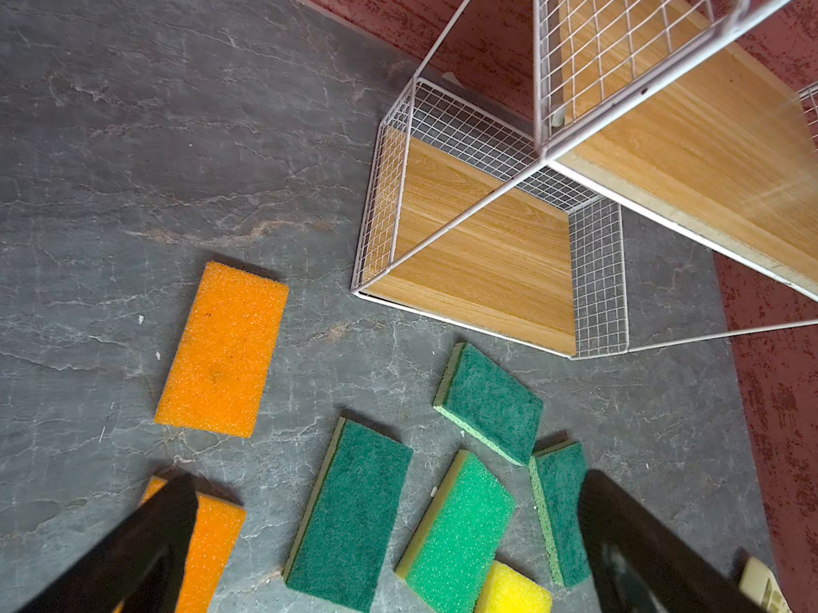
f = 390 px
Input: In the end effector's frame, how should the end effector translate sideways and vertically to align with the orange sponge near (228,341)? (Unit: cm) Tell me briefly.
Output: Move the gripper 12.0 centimeters left and 9.2 centimeters down.
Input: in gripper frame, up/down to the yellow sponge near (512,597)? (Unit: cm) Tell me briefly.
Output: About 31.5 centimeters down.
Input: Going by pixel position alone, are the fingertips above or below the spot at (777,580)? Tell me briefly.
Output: The fingertips appear above the spot at (777,580) in the 2D image.
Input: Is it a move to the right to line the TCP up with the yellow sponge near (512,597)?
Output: Yes
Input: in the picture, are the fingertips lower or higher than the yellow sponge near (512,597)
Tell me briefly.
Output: In the picture, the fingertips appear higher than the yellow sponge near (512,597).
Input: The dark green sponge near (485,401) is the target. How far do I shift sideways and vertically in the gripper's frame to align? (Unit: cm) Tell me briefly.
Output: Go 10.3 centimeters right and 19.6 centimeters down.
